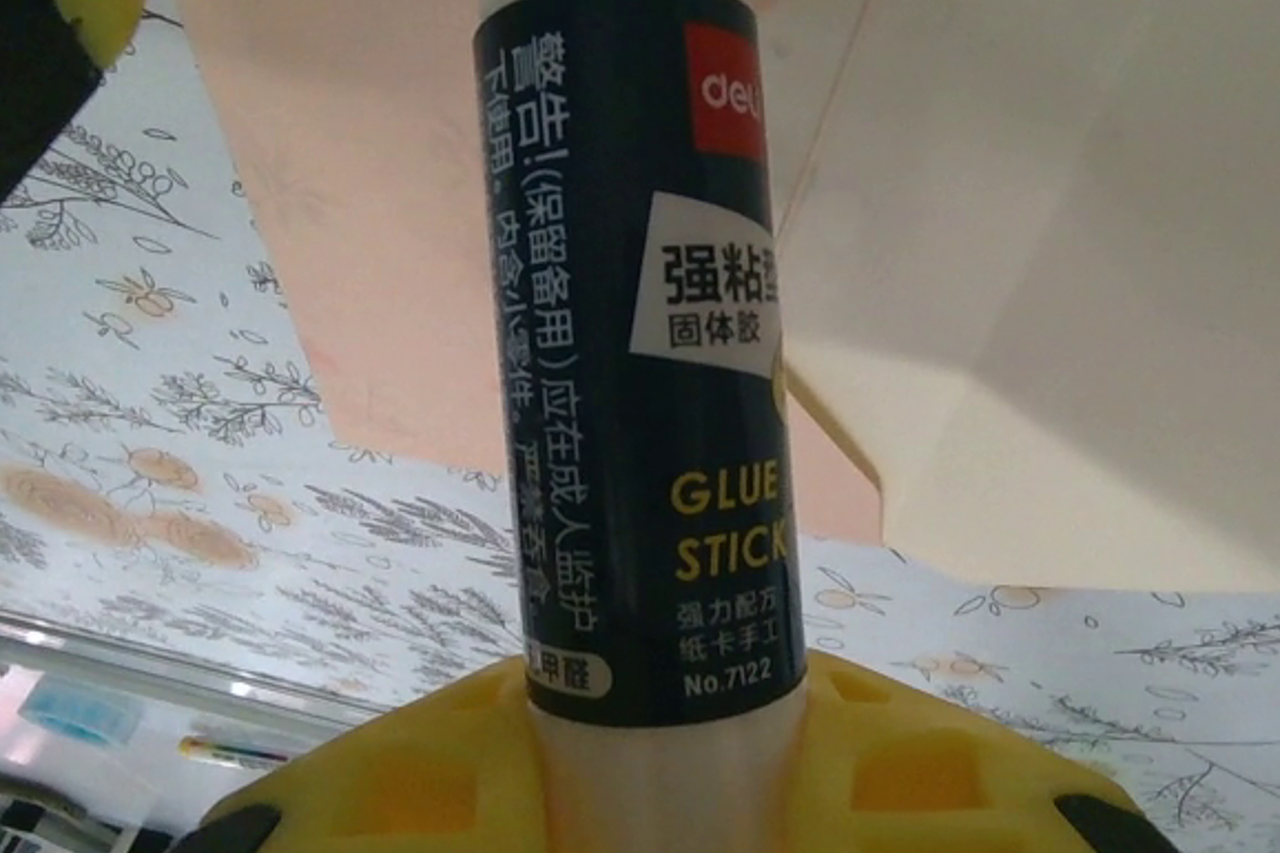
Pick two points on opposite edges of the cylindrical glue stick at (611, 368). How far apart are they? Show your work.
Actual span ≈ 2.3 cm
Opposite edges: (503, 378), (779, 355)
Apparent span = sqrt((779 - 503)^2 + (378 - 355)^2) = 277 px
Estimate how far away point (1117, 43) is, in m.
0.09
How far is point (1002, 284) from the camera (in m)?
0.12
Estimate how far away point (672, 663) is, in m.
0.07
